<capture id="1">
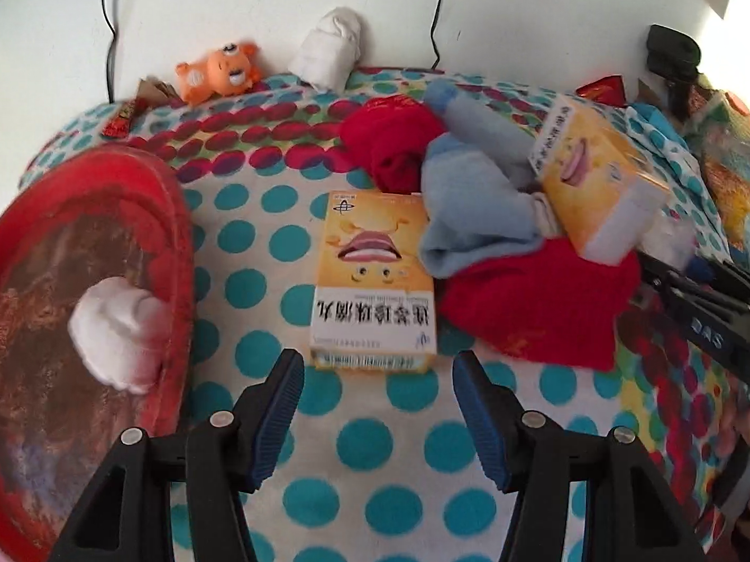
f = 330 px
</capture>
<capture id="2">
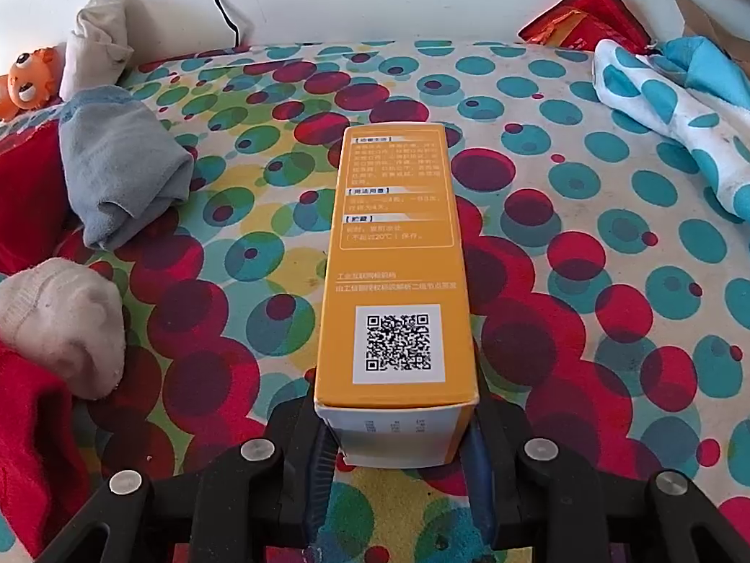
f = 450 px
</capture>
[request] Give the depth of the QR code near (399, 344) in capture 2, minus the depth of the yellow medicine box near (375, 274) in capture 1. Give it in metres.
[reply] -0.050 meters
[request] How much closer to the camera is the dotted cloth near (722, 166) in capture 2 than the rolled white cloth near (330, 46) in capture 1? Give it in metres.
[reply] 0.082 meters
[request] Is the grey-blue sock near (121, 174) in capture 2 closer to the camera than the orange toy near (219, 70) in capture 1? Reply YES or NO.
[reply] YES
